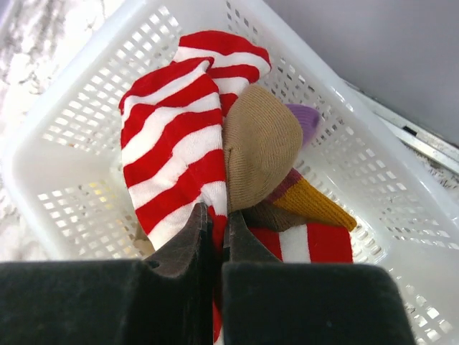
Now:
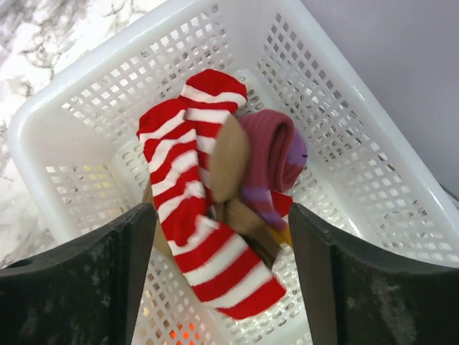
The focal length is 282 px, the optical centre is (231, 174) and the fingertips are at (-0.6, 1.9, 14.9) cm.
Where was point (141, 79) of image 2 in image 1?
[118, 87]
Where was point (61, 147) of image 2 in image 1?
[51, 173]
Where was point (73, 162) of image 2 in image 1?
[65, 184]
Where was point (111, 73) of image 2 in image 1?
[85, 89]
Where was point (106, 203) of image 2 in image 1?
[113, 214]
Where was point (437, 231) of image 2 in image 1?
[433, 219]
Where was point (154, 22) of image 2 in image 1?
[114, 29]
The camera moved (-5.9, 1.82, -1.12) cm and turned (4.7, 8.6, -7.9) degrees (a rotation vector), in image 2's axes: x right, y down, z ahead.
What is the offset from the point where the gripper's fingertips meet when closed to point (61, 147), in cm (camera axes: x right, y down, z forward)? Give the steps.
In image 1: (51, 173)
Lens distortion: small
With the camera's turn undone = (51, 173) rotated by (-4.7, -8.6, 7.9) degrees = (-15, 167)
Parallax in x = -15 - 61 = -76 px
Pixels from centre = -15 - 231 = -246 px
Depth = (focal length × move right - pixels from centre × move ahead) / parallax = (282 × (-5.9) - (-246) × (-1.12)) / (-76) = (-1663.8 - 275.52) / (-76) = -1939.32 / (-76) = 25.5 cm
Right of the camera ≈ -15.6 cm
Down from the camera ≈ -2.5 cm
Offset = (right, down, depth) - fingertips = (-15.6, -2.5, 25.5) - (-0.6, 1.9, 14.9) = (-15.0, -4.4, 10.6) cm
Between the fingers? no
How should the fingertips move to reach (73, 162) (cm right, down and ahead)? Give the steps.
In image 1: (65, 184)
Lens distortion: small
With the camera's turn undone = (65, 184) rotated by (-4.7, -8.6, 7.9) degrees = (0, 181)
Parallax in x = 0 - 73 = -73 px
Pixels from centre = 0 - 231 = -231 px
Depth = (focal length × move right - pixels from centre × move ahead) / parallax = (282 × (-5.9) - (-231) × (-1.12)) / (-73) = (-1663.8 - 258.72) / (-73) = -1922.52 / (-73) = 26.3 cm
Right of the camera ≈ -14.9 cm
Down from the camera ≈ -1.2 cm
Offset = (right, down, depth) - fingertips = (-14.9, -1.2, 26.3) - (-0.6, 1.9, 14.9) = (-14.3, -3.1, 11.4) cm
Between the fingers? no
